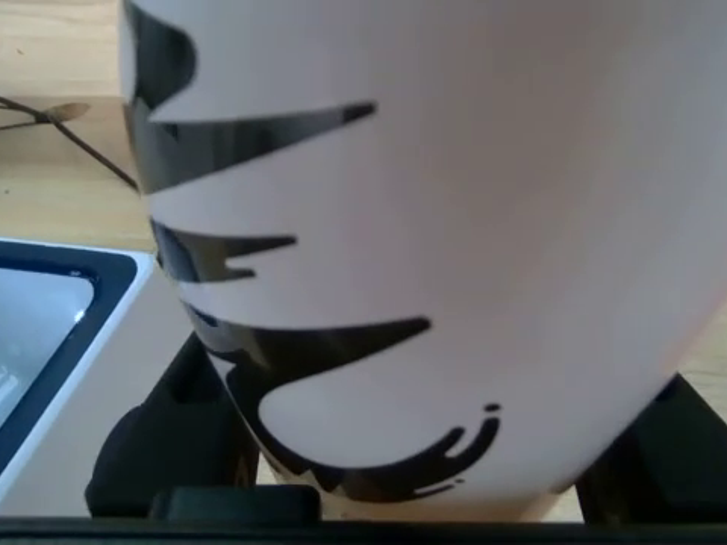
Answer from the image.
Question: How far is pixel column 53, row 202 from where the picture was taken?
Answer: 31.5 centimetres.

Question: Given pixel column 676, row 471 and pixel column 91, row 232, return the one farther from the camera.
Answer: Pixel column 91, row 232.

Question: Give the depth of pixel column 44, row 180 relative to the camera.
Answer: 33.9 centimetres.

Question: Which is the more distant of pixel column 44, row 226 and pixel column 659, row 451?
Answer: Pixel column 44, row 226.

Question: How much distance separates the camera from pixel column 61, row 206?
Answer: 31.1 centimetres.

